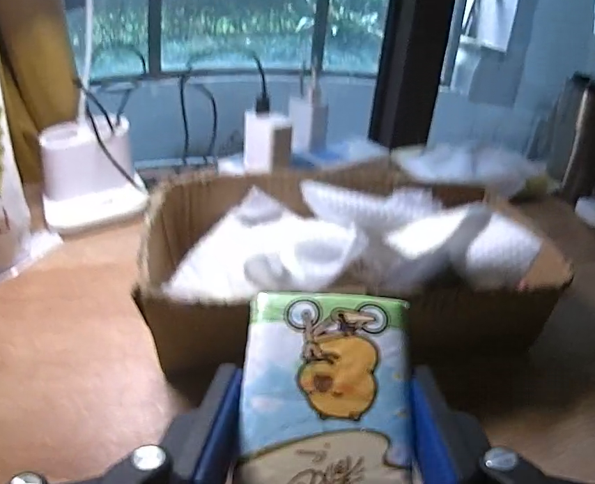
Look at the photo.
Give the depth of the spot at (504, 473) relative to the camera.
approximately 2.6 inches
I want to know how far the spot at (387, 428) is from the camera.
approximately 3.8 inches
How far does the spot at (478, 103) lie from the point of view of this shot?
approximately 81.7 inches
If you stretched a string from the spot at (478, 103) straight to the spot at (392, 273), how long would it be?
approximately 86.7 inches
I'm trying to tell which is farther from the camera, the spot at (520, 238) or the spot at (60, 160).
the spot at (60, 160)
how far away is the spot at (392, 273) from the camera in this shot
approximately 8.9 inches
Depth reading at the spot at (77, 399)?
approximately 8.3 inches
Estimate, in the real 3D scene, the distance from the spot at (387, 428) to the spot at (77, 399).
approximately 7.7 inches
